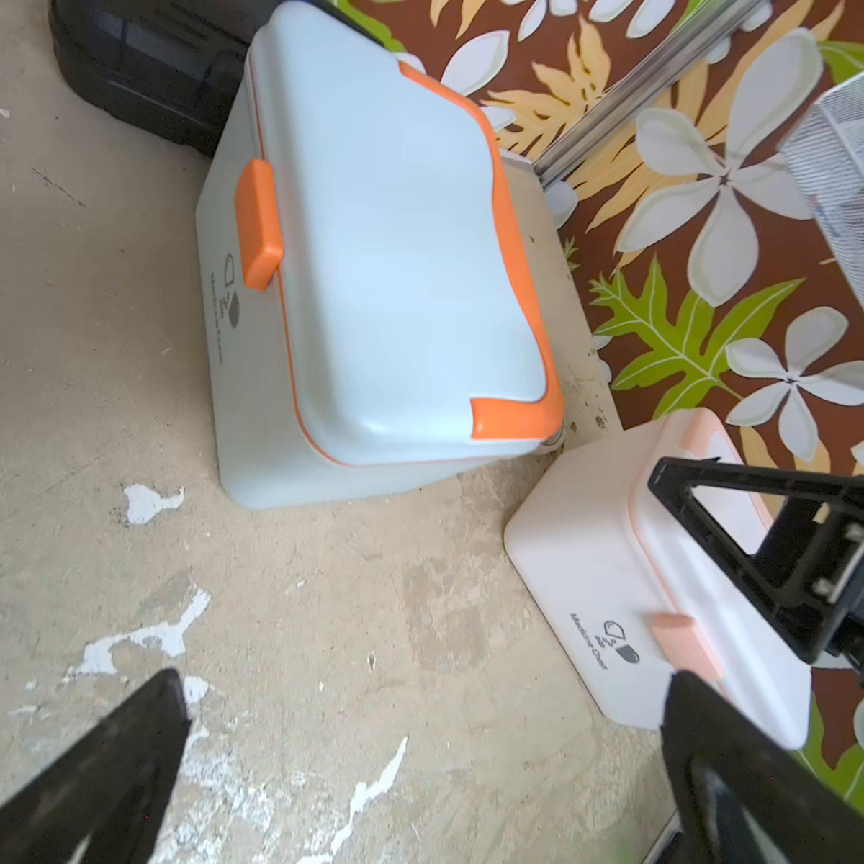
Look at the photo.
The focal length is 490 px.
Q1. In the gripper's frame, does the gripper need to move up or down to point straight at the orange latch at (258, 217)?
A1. Move the gripper up.

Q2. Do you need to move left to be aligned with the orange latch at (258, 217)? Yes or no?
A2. yes

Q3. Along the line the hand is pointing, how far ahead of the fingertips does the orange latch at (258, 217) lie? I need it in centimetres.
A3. 16.2 centimetres more.

